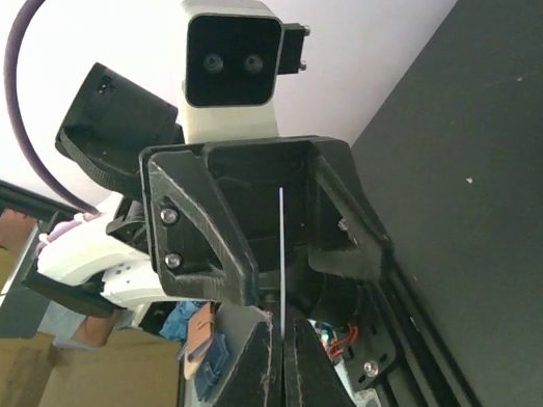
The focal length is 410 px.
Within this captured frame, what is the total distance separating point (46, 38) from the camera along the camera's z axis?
1.756 ft

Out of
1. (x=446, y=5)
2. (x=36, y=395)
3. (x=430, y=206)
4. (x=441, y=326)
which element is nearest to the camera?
(x=441, y=326)

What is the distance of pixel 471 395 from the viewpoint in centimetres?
32.3

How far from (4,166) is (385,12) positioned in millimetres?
636

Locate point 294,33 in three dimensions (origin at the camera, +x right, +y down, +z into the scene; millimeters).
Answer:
(10, -76, 181)

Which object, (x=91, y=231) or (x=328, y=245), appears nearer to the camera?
(x=328, y=245)

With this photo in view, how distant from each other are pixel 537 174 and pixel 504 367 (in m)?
0.163

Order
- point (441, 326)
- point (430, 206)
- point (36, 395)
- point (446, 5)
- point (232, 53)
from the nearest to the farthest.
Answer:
point (232, 53) < point (441, 326) < point (430, 206) < point (446, 5) < point (36, 395)

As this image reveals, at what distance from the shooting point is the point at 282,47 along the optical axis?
183 mm

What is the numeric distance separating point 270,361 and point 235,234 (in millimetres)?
69

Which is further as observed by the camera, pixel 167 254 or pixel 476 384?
pixel 476 384

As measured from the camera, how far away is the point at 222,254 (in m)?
0.141

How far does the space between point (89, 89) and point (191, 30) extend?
10.2 centimetres

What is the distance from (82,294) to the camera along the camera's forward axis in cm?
48.2

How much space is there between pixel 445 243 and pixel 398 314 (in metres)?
0.087

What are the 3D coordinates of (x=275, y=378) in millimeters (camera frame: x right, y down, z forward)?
(1, 31, 73)

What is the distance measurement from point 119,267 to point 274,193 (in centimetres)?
32.9

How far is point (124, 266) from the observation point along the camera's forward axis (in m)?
0.467

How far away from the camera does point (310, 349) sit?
7.7cm

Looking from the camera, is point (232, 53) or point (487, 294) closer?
point (232, 53)

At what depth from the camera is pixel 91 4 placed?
51.4 centimetres

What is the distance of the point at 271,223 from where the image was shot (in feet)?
0.676

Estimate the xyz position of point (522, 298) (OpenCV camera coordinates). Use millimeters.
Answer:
(197, 75, 317)
